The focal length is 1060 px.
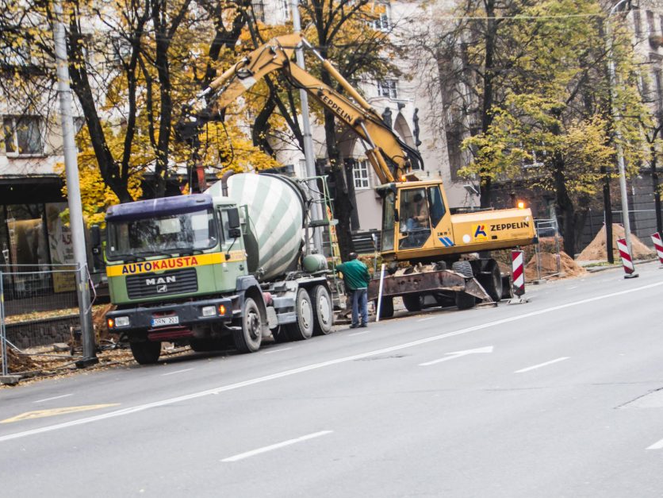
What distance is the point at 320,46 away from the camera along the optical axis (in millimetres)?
31780

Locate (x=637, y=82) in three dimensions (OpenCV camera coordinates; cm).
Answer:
(1332, -725, 4610)

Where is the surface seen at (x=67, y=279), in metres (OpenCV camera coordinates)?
(-5.40, 0.62, 21.58)

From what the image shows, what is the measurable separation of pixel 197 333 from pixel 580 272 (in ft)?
83.8

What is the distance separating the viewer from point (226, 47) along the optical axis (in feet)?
93.6

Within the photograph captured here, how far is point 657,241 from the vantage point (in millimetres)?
39130

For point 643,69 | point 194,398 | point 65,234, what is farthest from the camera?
point 643,69

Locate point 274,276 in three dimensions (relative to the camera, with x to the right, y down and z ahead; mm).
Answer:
(-1206, 590, 22481)

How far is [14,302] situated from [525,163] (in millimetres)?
31519

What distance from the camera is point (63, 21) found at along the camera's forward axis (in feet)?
60.1

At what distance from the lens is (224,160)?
97.6ft

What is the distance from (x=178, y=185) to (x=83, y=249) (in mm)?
17742

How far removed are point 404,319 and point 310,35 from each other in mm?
13537

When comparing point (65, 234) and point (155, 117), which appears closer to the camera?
point (155, 117)

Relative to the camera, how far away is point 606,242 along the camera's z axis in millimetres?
51947

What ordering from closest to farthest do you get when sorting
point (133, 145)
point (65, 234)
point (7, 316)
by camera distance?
point (7, 316) < point (133, 145) < point (65, 234)

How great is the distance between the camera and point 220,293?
19.2 m

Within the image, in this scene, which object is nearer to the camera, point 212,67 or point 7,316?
point 7,316

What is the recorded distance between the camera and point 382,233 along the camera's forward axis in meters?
27.0

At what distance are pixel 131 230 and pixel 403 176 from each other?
363 inches

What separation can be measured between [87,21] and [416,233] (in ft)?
30.7

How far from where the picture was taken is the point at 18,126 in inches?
843

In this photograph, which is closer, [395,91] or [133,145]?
[133,145]
